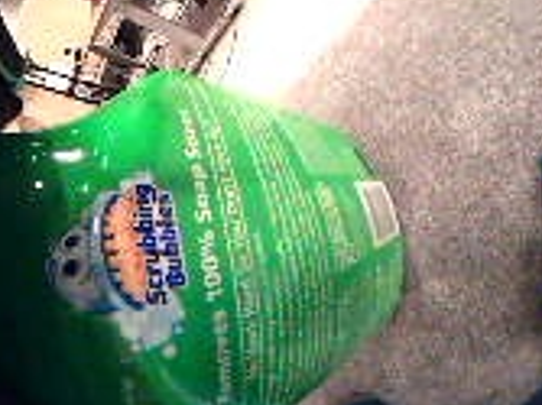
the spot at [436, 283] farther than the spot at [319, 283] by	2.6 centimetres.
range the spot at [465, 277] to the spot at [436, 283]	1.6 centimetres.
point-to-point distance the spot at [374, 257]–the spot at [420, 30]	13.5 centimetres.
